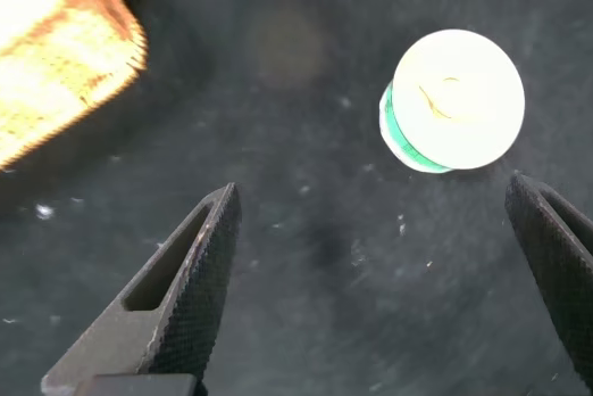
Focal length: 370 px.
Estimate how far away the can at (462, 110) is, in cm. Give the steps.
True span: about 6.6 cm
Edge pixels: (394, 76), (516, 137)
Span in the image = sqrt((516 - 394)^2 + (137 - 76)^2) = 136 px
Distance = focal length * true span / span in the image = 370 * 6.6 / 136 = 18.0 cm
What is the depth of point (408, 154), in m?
0.18
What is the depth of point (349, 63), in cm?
20.4
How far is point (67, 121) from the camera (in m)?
0.18
